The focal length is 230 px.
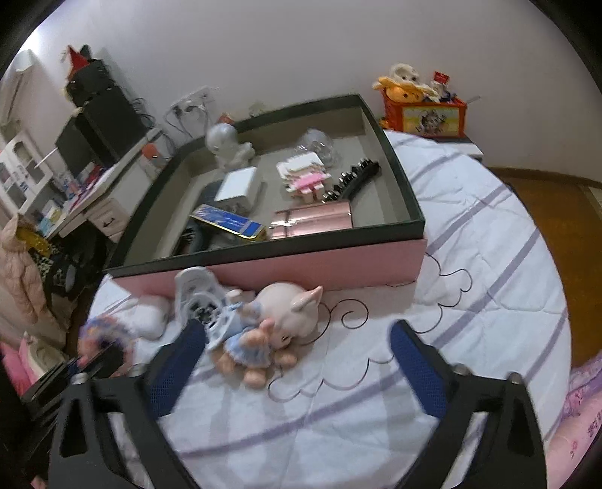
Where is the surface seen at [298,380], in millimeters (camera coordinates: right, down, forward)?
(1, 78, 133)

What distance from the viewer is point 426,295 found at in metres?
0.138

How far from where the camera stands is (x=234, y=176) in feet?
0.802

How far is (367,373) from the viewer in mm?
123

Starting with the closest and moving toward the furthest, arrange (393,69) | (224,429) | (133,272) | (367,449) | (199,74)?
(367,449) < (224,429) < (133,272) < (393,69) < (199,74)

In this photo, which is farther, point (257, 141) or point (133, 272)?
point (257, 141)

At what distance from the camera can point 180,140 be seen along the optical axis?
105.6 cm

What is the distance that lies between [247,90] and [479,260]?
111.5cm

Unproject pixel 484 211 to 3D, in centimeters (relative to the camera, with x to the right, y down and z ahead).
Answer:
(16.7, -4.2, 15.3)

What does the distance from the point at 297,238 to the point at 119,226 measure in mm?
1132

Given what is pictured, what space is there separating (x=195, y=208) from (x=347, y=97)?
0.777 ft

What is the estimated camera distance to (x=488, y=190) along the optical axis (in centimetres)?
16.3

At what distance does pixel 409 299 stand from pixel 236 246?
0.116 metres

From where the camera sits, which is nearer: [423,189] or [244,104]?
[423,189]

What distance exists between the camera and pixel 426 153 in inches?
8.43

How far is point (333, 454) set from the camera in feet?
0.323

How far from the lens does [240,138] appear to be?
29.5 centimetres

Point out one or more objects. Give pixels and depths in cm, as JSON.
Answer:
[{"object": "piggy figurine", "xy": [290, 312], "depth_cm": 13.1}]
